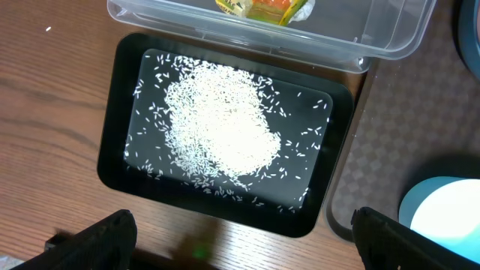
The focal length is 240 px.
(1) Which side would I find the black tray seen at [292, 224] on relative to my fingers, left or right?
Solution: Right
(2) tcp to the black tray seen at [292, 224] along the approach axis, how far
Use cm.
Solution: 16.3 centimetres
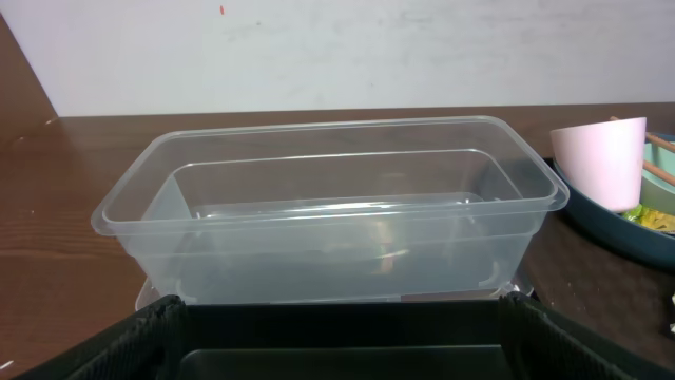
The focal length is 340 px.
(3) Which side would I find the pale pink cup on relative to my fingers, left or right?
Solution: Right
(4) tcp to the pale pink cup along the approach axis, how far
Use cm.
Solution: 22.0 centimetres
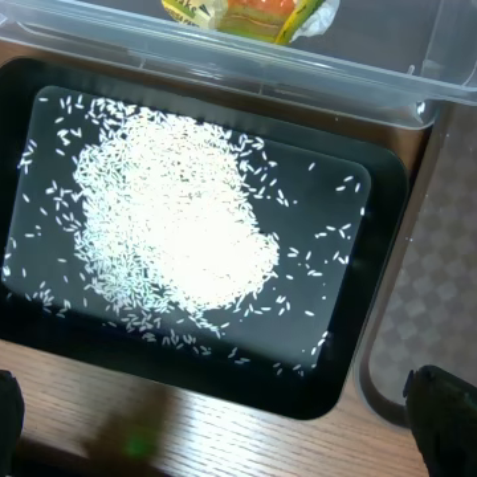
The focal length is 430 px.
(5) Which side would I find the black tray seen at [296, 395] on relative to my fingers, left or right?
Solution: Right
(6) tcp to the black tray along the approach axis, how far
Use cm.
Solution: 16.0 centimetres
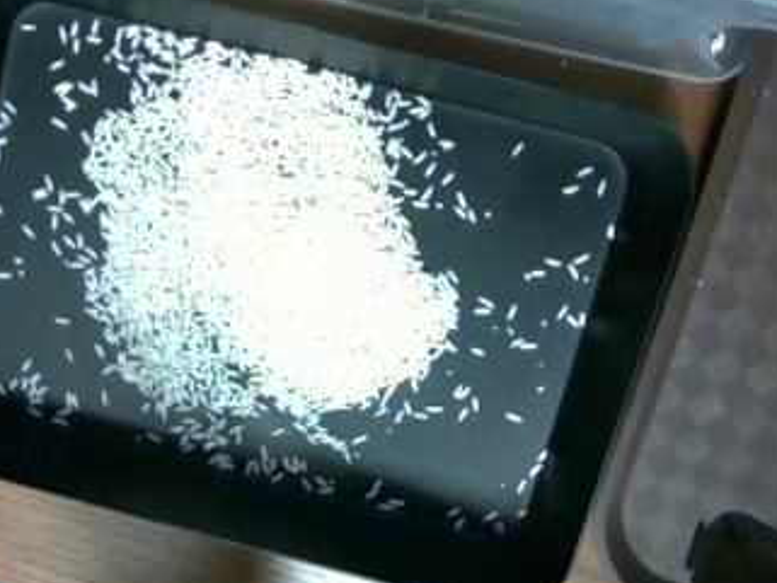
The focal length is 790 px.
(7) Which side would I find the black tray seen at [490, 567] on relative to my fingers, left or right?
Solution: Right
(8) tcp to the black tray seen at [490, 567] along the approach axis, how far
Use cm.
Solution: 16.0 centimetres
